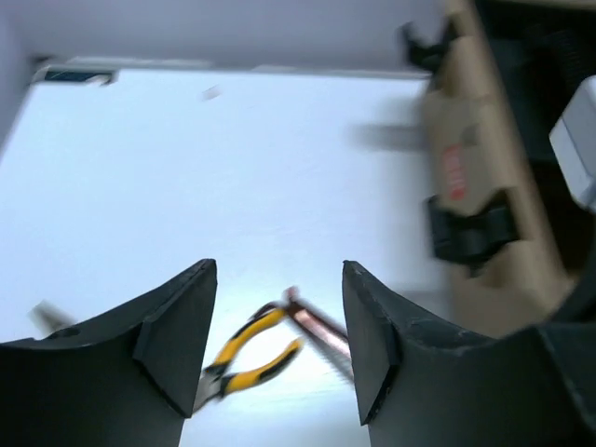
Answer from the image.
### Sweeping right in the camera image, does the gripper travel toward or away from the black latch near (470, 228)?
toward

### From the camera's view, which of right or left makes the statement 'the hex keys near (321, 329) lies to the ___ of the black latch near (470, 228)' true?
left

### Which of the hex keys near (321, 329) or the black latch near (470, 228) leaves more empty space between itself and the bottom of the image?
the black latch

